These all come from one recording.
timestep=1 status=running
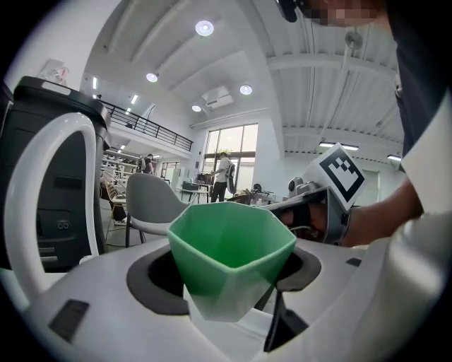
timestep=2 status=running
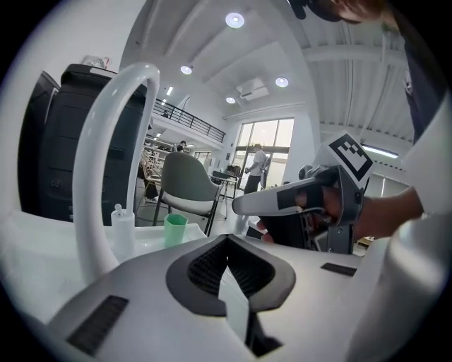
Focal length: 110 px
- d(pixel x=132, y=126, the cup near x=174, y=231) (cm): 49
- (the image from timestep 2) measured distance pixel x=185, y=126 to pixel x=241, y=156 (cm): 340
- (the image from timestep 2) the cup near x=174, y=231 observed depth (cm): 25
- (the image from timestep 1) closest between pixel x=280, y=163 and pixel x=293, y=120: pixel x=293, y=120
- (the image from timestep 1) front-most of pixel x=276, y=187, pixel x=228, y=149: pixel x=276, y=187
